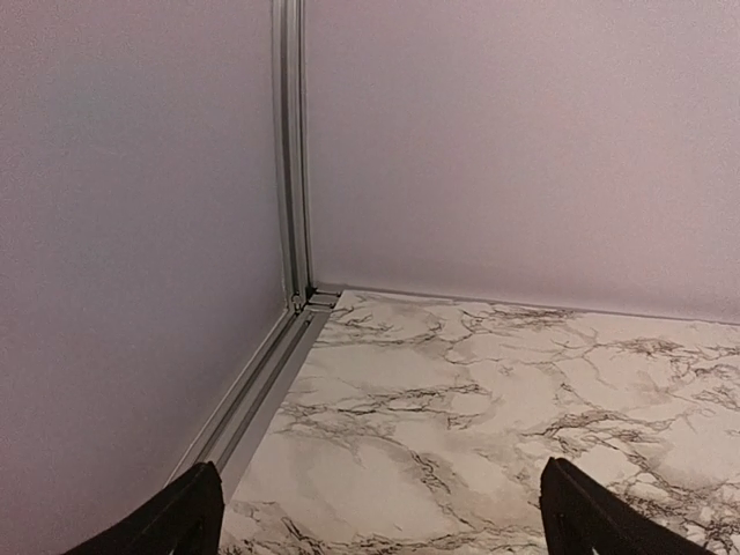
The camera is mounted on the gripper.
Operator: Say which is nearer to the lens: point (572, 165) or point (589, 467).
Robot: point (589, 467)
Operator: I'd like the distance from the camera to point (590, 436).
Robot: 10.8 inches
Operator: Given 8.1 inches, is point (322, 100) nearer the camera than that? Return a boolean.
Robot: false
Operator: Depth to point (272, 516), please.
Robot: 8.6 inches
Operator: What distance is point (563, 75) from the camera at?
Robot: 14.6 inches
